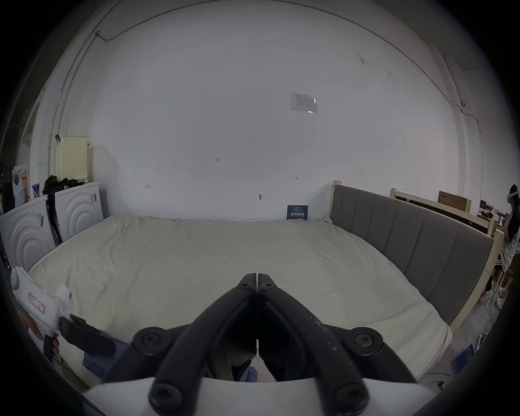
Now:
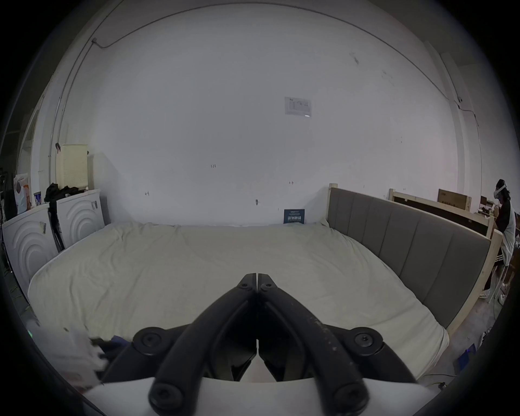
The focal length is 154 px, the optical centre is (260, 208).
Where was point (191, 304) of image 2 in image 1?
[195, 300]
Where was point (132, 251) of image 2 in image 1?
[132, 245]
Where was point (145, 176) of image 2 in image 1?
[147, 169]
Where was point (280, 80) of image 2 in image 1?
[286, 76]
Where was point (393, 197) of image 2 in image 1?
[396, 197]
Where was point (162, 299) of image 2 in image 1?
[164, 294]
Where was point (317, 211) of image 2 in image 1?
[320, 208]
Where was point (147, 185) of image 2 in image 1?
[148, 178]
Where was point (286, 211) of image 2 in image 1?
[289, 207]
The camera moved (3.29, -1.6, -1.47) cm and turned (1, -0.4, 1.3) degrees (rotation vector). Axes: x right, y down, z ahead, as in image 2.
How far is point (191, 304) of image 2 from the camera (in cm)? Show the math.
Match in image 1: (195, 300)
Lens distortion: too large to triangulate
Depth ≈ 40.9 cm
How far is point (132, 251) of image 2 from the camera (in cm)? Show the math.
Match in image 1: (132, 245)
Lens distortion: too large to triangulate
Depth ≈ 64.7 cm
